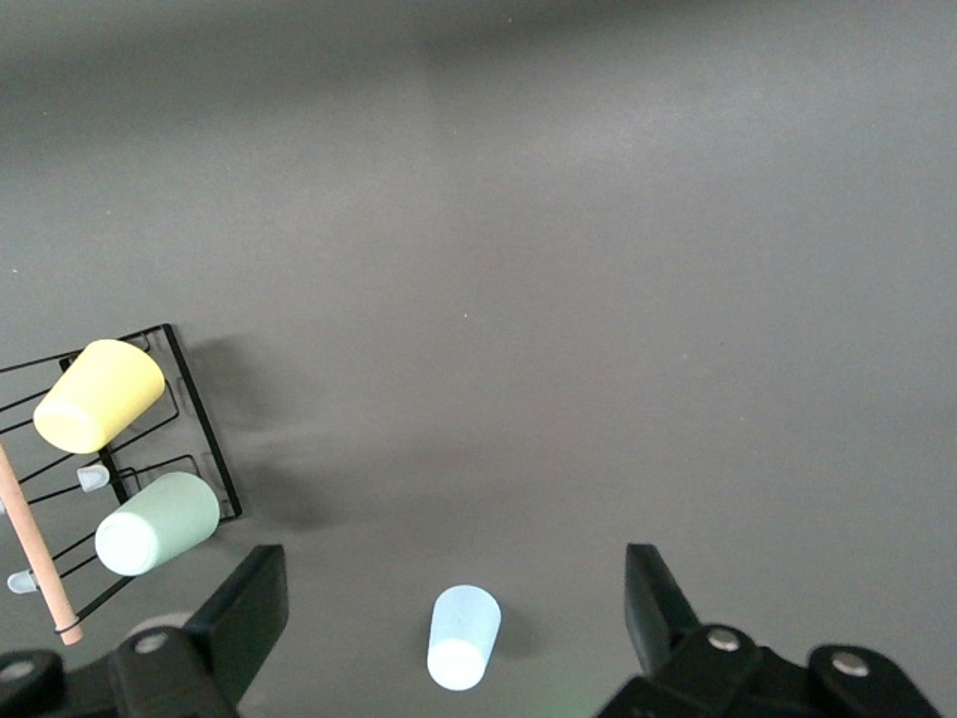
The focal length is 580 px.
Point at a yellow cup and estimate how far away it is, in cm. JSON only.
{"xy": [97, 395], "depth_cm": 48.9}
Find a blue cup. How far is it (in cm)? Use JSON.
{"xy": [461, 636], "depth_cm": 56.8}
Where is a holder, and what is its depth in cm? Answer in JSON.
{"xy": [199, 421], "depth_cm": 63.2}
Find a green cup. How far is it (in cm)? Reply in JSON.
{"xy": [157, 521], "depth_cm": 50.5}
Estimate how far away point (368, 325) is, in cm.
59.3
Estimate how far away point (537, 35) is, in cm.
52.2
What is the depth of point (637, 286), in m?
0.559
